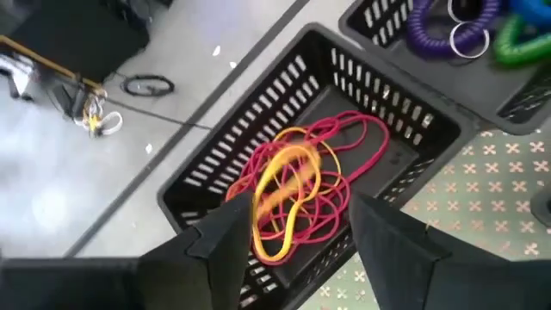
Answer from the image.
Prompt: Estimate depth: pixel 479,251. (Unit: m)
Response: ~0.06 m

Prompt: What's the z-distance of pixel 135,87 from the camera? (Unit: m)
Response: ~1.75 m

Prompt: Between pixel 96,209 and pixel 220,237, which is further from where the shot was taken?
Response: pixel 96,209

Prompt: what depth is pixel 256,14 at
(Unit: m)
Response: ~1.60 m

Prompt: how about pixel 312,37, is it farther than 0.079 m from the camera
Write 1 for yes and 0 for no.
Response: 1

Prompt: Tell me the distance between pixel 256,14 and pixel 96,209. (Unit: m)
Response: ~1.54 m

